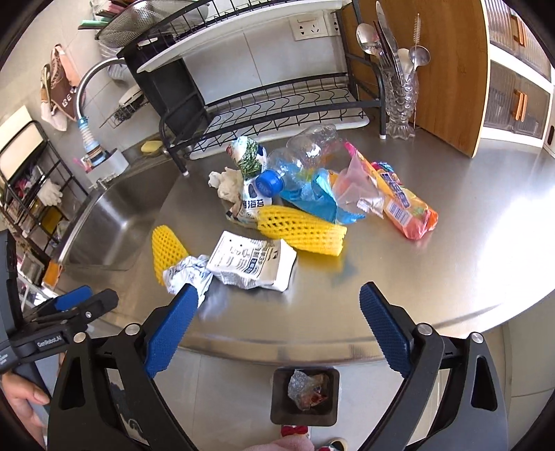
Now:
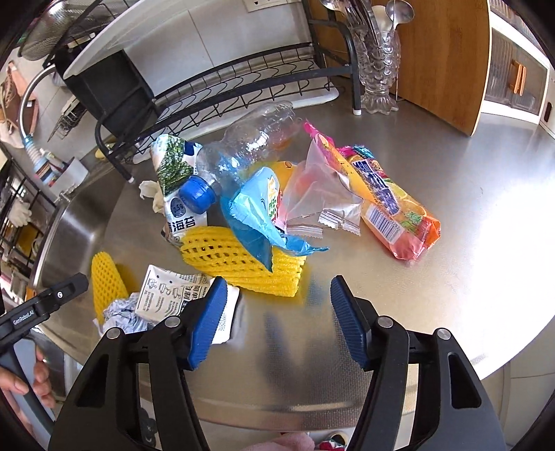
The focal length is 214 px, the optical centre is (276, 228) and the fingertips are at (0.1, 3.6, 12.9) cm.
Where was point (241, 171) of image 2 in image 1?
[303, 170]
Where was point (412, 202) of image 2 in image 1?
[419, 201]
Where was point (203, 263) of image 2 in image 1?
[275, 229]
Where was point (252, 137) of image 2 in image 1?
[310, 148]
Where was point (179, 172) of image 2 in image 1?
[254, 166]
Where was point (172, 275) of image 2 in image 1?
[243, 240]
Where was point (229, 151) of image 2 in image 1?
[296, 155]
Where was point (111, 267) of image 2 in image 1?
[173, 236]
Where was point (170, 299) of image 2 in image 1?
[240, 257]
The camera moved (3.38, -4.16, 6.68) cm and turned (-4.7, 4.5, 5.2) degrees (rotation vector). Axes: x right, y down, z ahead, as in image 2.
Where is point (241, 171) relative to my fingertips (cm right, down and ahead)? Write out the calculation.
Same point in image 1: (303, 170)
Lens distortion: small
Without the rotation = (303, 170) rotated by (4.7, -4.5, -5.2) degrees = (280, 150)
Parallax in x = 280 - 241 = 39 px
Pixels from centre = 280 - 276 = 4 px
Depth = (focal length * move right - pixels from centre * move ahead) / parallax = (214 * 3.38 - 4 * 6.68) / 39 = (723.32 - 26.72) / 39 = 696.6 / 39 = 17.9 cm
Right of the camera ~ -3.0 cm
Down from the camera ~ -4.9 cm
Offset = (right, down, depth) - fingertips = (-3.0, -4.9, 17.9) - (0.1, 3.6, 12.9) = (-3.1, -8.5, 5.0) cm
Between the fingers? no
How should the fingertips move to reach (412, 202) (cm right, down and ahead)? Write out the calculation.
Same point in image 1: (419, 201)
Lens distortion: too large to triangulate
Estimated depth ~ 14.5 cm
Right of the camera ~ 10.9 cm
Down from the camera ~ -2.1 cm
Offset = (right, down, depth) - fingertips = (10.9, -2.1, 14.5) - (0.1, 3.6, 12.9) = (10.8, -5.7, 1.6) cm
Between the fingers? no
